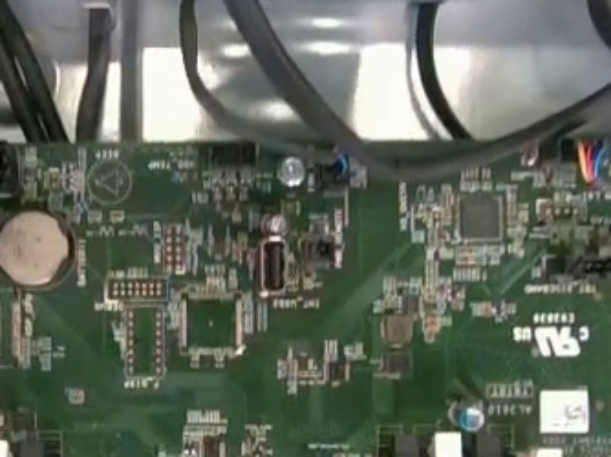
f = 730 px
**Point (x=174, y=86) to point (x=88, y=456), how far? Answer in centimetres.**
The 3D distance between point (x=174, y=86) and point (x=88, y=456) comes to 11.0 cm.

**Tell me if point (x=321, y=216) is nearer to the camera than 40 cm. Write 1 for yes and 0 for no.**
1

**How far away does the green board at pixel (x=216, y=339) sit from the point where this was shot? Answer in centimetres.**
The distance between the lens and the green board at pixel (x=216, y=339) is 19.7 cm.

